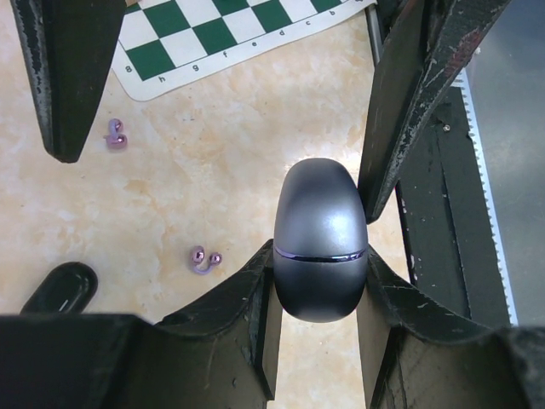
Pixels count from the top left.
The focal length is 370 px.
Question: I'm curious how long the grey rounded charging case at x=321, y=227 is. [mm]
Answer: 51 millimetres

Question: With the gripper opened to 40 millimetres, will the grey rounded charging case at x=321, y=227 fit between the fingers? Return a boolean.
Answer: true

Question: distance from camera to the grey rounded charging case at x=321, y=227 in mm?
Answer: 101 millimetres

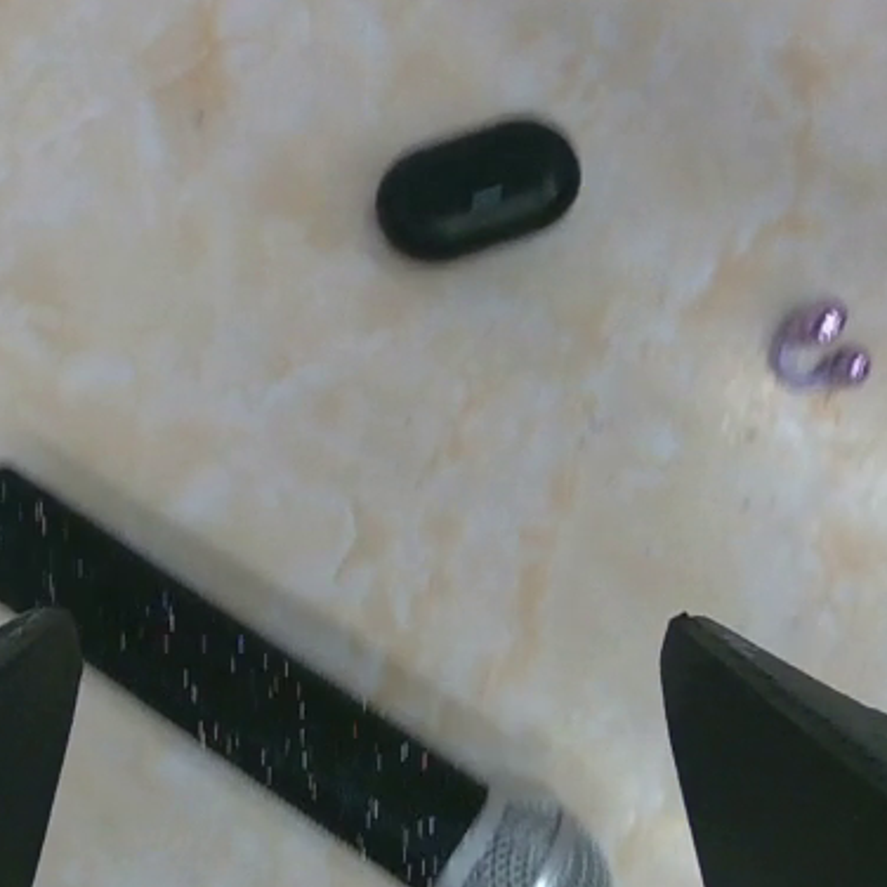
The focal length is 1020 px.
Question: I'm curious how long the black oval case at x=487, y=182 is. [mm]
Answer: 67 millimetres

Question: With the gripper opened to 20 millimetres, will the black oval case at x=487, y=182 fit between the fingers? Return a boolean.
Answer: false

Question: distance from camera to the microphone at x=480, y=843 in mm?
Answer: 283 millimetres

